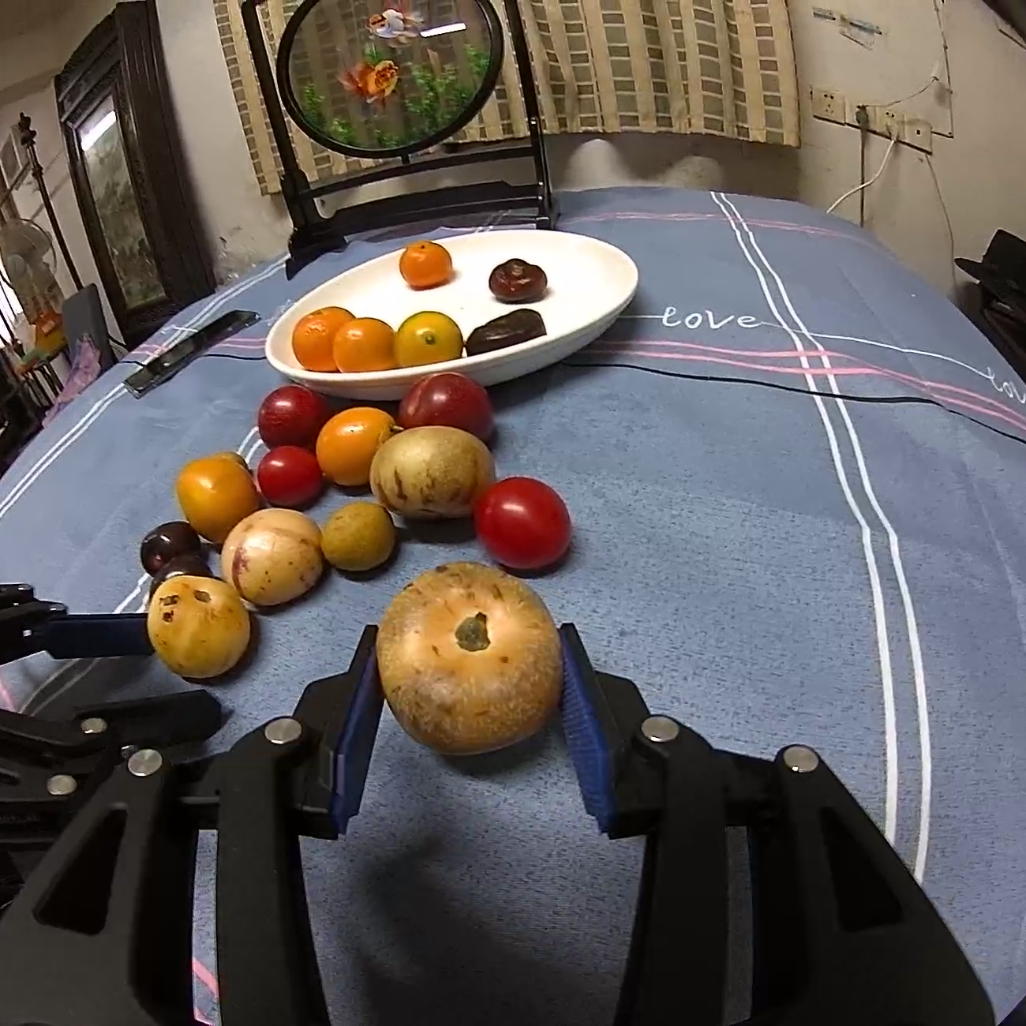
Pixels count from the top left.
[request] Which vertical line of a 3x3 composition grid lies closer to the dark stand at pixel 315,233: right or left?
[reply] left
[request] Would tapping the dark stand at pixel 315,233 from the right move it closer to the middle of the image?
[reply] no
